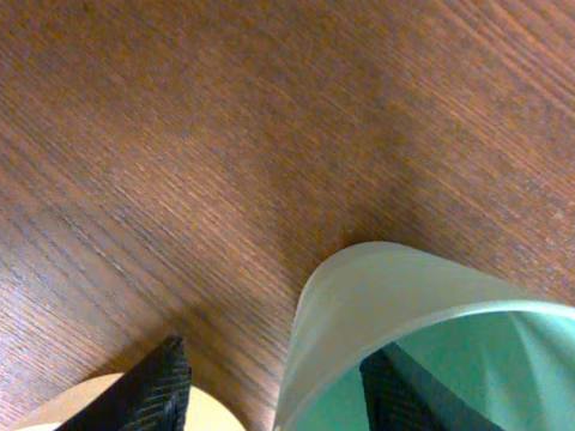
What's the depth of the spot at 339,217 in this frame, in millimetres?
approx. 148 millimetres

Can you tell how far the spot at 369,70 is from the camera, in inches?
approx. 5.5 inches

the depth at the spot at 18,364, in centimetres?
approx. 15.8 centimetres

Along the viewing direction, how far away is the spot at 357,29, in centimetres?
approx. 13.7 centimetres

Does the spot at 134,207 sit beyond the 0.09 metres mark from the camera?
yes

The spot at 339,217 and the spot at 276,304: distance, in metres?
approx. 0.042 metres

